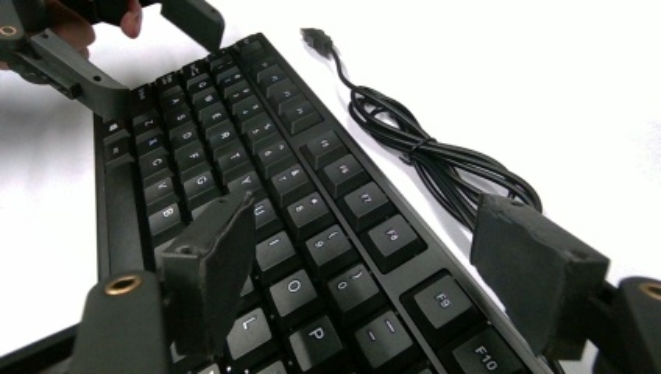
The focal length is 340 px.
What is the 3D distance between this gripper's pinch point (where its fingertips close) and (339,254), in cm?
2.2

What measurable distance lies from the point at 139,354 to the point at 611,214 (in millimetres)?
167

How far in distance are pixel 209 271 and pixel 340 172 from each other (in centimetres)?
8.9

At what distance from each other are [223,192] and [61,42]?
0.322 feet

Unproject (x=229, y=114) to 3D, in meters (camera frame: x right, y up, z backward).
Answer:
(-0.057, 0.042, -0.194)

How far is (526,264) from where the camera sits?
7.4cm

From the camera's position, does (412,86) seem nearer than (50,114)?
Yes

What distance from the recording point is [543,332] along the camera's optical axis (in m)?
0.069

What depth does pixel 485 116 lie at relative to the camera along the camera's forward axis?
0.596 feet

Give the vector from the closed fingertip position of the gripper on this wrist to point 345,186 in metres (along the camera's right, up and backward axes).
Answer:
(-0.003, 0.007, -0.030)

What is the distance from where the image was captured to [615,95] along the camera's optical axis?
17.5 centimetres

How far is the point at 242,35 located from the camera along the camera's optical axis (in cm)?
28.4

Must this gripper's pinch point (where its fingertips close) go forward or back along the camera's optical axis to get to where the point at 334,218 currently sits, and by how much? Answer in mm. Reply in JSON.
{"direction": "forward", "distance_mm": 24}

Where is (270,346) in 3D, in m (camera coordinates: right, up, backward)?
(-0.019, -0.052, -0.109)

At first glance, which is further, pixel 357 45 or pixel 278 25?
pixel 278 25

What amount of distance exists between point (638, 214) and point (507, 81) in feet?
0.316

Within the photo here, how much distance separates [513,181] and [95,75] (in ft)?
0.609

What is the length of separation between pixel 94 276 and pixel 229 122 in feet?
0.328

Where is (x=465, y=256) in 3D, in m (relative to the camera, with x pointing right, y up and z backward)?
(0.054, -0.028, -0.136)

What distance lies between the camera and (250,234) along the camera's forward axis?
0.289 feet

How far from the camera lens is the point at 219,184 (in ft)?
0.532

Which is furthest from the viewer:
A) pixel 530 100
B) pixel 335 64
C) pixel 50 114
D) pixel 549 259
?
pixel 50 114

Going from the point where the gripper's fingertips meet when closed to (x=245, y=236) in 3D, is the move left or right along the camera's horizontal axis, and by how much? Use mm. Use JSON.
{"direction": "left", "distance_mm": 30}

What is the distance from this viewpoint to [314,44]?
243 mm

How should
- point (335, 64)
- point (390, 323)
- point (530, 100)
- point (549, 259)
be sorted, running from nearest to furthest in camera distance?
point (549, 259) → point (390, 323) → point (530, 100) → point (335, 64)

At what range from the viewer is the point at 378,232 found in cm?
12.5

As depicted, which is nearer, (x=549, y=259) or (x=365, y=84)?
(x=549, y=259)
